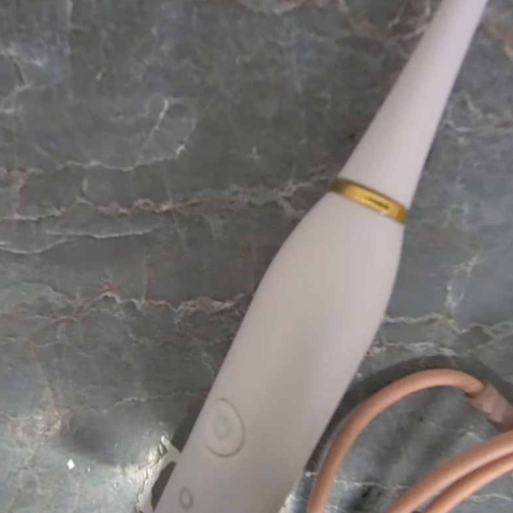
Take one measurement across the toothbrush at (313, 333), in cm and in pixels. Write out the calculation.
Real size ≈ 2.3 cm
Edges: (252, 302), (362, 358)
Apparent size = √((362 − 252)² + (358 − 302)²) = 123 px
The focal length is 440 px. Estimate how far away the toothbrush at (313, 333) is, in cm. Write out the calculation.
Depth = focal length × real size / apparent size = 440 × 2.3 / 123 = 8.2 cm
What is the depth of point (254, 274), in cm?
9.8
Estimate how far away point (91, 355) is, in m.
0.105
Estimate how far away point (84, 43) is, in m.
0.088
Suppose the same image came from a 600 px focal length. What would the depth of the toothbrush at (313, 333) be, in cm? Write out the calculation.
Depth = focal length × real size / apparent size = 600 × 2.3 / 123 = 11.2 cm
